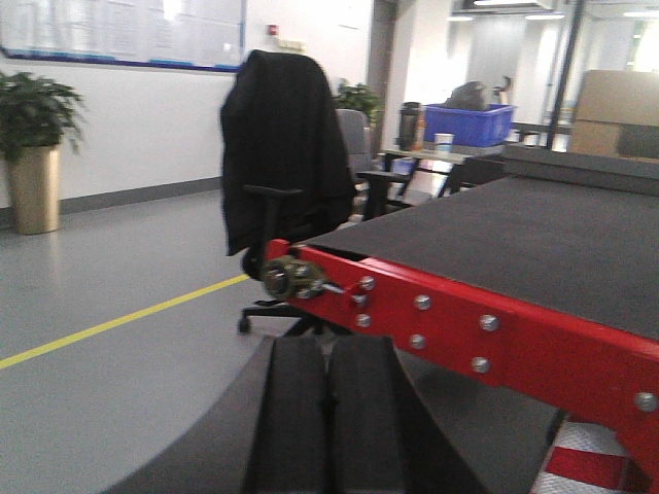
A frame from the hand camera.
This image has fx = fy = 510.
Would you say point 41,386 is behind point 348,346, depth-wise, from the camera's view? Write 1 for yes and 0 for no. 1
Tell me if point 603,163 is farther away than point 524,268. Write 1 for yes and 0 for no. 1
What's the camera's distance to point 100,469? 1.32m
